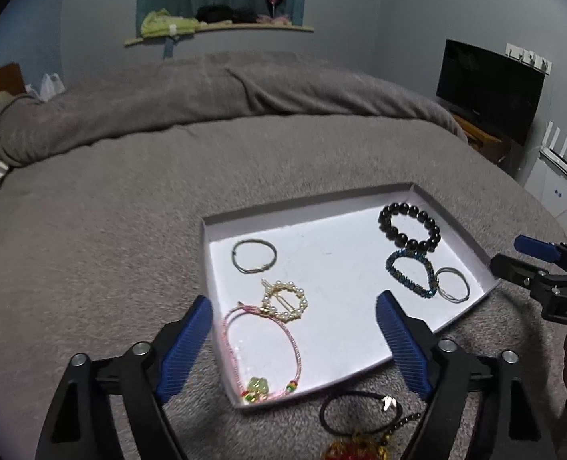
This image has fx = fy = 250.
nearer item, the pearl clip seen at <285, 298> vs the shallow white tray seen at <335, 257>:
pearl clip
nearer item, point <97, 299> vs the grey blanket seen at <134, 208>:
point <97, 299>
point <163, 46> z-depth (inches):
55.3
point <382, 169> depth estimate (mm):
407
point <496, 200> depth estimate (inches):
13.9
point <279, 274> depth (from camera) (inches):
9.5
